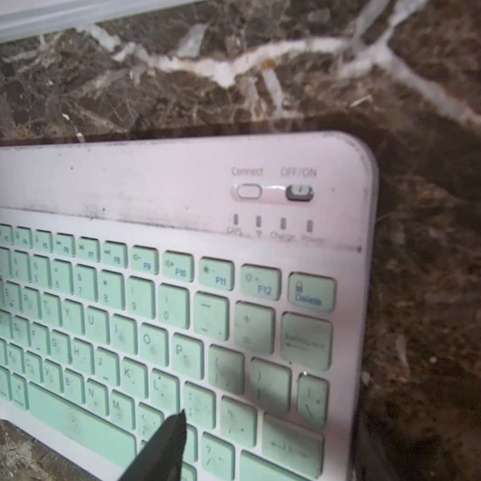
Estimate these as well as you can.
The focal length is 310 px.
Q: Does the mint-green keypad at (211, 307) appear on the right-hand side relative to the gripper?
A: no
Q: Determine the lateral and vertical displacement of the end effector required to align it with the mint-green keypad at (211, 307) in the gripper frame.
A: left by 1.9 cm and up by 2.6 cm
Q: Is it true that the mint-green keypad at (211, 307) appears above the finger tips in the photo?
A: yes
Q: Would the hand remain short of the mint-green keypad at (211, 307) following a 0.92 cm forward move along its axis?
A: yes
